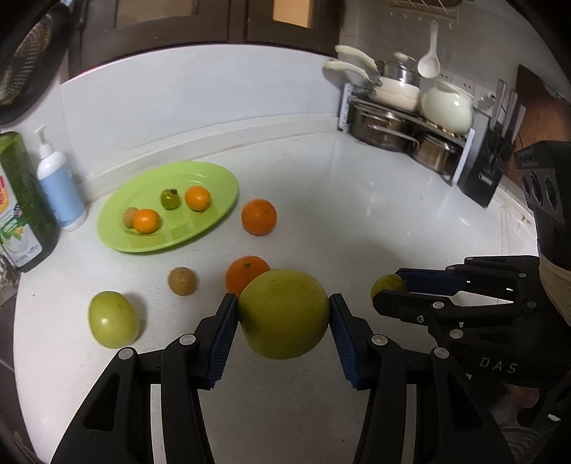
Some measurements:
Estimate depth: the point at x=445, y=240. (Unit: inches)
Its depth is about 10.9 in.
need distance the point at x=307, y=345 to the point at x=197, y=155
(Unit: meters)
About 0.438 m apart.
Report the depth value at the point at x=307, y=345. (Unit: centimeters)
9.6 cm, roughly.
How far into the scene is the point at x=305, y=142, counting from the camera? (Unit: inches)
About 20.3 in.
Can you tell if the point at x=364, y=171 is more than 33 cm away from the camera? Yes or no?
Yes.
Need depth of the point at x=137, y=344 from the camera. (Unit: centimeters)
Somewhere near 14.7 cm.
